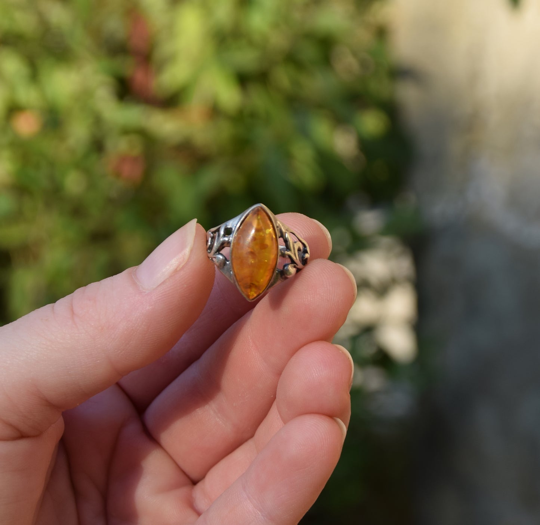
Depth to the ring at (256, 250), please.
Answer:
about 15.8 cm
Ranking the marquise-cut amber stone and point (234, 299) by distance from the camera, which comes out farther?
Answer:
point (234, 299)
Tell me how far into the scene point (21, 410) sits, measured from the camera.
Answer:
about 15.0 cm
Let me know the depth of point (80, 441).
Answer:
about 17.0 cm
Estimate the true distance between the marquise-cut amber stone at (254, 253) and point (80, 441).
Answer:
about 5.4 cm
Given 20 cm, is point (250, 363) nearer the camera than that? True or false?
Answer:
true
